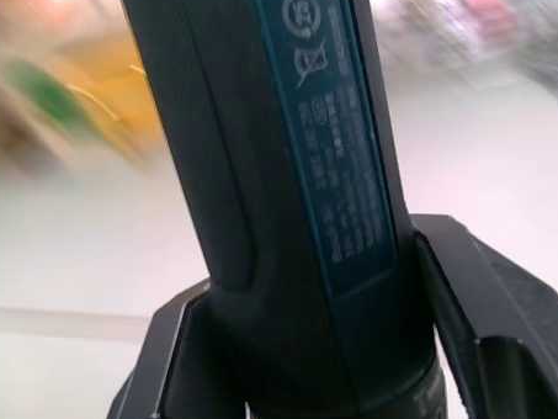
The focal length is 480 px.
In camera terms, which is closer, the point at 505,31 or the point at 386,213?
the point at 386,213

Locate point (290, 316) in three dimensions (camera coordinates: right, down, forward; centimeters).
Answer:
(0.2, 1.5, 6.7)

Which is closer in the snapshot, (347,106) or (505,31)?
(347,106)

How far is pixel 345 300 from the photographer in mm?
67

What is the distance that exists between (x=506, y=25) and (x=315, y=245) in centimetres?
36.8

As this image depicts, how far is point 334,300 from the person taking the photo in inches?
2.60

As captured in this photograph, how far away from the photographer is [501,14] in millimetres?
356

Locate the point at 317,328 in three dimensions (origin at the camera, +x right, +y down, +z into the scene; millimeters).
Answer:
(5, 17, 67)

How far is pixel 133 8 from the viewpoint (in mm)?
63

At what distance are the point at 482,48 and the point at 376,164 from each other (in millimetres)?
358

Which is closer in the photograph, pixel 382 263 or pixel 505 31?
pixel 382 263

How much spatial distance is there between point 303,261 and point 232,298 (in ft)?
0.044

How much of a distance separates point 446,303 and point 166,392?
0.038m

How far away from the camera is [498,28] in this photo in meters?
0.363

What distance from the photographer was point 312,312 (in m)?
0.066

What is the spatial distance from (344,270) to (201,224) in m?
0.021

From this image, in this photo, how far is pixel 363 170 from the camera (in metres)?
0.065

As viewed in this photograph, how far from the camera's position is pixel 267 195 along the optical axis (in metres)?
0.062

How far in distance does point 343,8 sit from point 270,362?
5.0 centimetres

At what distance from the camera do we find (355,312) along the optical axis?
0.068 metres

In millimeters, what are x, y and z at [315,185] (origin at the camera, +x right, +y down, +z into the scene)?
(5, -3, 62)
